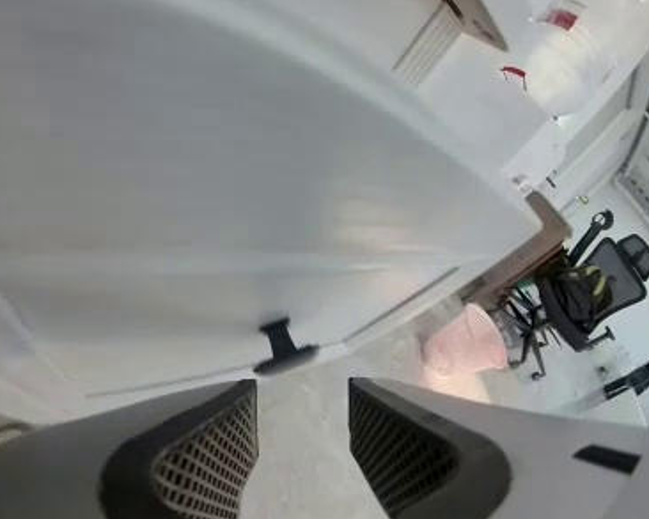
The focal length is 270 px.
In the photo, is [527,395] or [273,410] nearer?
[273,410]

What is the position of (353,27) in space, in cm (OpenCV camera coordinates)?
(2.9, -20.5, 19.2)

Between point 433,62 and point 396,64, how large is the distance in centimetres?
5.4

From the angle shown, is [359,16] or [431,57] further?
[431,57]

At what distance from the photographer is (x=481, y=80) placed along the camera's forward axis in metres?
0.60

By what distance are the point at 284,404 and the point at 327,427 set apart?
0.455 feet

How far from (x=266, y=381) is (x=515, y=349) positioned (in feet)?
6.02

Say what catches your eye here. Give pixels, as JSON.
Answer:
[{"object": "black handle", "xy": [286, 344]}]

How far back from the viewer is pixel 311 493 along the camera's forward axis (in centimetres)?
52.4

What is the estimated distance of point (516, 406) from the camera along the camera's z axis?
126.7cm

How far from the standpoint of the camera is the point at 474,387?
45.35 inches

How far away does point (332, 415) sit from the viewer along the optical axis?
692 mm

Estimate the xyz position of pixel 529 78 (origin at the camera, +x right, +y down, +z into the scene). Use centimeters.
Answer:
(56.0, -48.1, 54.8)

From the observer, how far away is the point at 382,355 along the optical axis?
0.95 metres

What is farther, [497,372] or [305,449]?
[497,372]

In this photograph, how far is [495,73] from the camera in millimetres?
570

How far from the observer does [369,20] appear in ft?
0.61

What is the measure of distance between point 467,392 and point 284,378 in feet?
3.00
